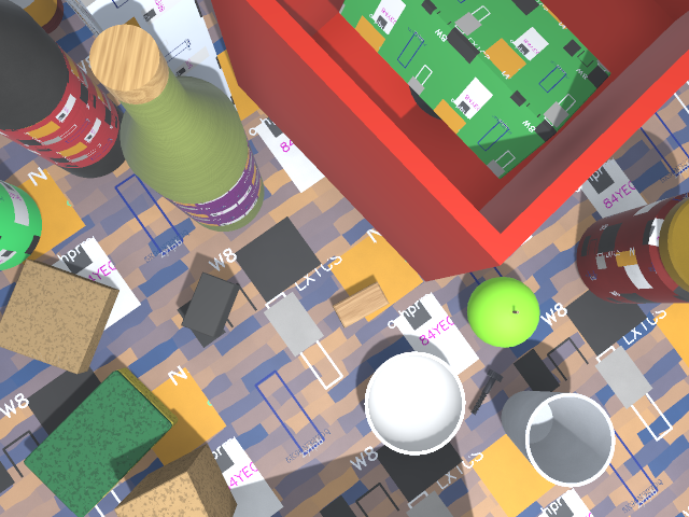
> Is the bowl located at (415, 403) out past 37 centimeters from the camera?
Yes
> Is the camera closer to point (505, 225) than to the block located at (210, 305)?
Yes
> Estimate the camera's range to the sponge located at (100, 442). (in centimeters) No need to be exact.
Roughly 50 centimeters
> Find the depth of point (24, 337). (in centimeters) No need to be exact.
Roughly 51 centimeters
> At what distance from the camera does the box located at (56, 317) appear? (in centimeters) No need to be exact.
Roughly 51 centimeters
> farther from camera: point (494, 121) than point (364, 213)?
No
